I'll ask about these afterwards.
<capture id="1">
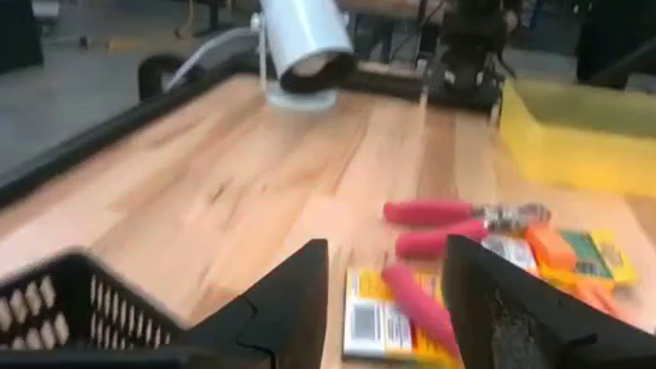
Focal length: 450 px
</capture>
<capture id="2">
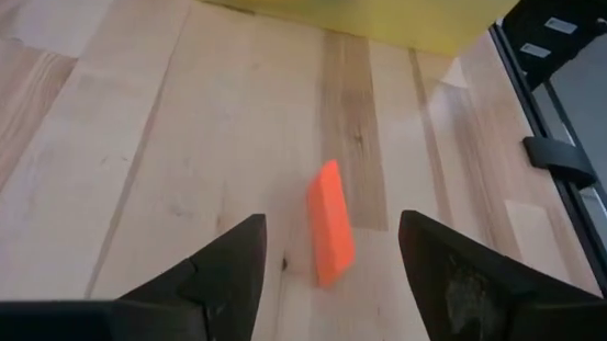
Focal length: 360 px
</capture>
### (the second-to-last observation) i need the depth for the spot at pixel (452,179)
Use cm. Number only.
47.9

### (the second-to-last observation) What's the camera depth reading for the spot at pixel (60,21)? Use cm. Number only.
441.7

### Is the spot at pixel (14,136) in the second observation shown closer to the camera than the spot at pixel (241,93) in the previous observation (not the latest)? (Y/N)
Y

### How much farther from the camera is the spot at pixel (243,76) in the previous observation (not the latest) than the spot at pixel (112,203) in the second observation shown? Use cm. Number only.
59.6

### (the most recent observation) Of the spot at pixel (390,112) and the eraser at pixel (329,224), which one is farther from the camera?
spot at pixel (390,112)

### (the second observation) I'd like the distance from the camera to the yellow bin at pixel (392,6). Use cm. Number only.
25.6

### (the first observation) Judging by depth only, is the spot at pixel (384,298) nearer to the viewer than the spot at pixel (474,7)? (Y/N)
Y

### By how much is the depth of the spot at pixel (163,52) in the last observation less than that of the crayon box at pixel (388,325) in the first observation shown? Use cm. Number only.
7.0

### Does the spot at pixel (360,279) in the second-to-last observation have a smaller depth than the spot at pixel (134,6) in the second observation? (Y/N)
N

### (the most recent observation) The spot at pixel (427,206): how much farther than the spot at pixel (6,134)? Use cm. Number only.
5.0

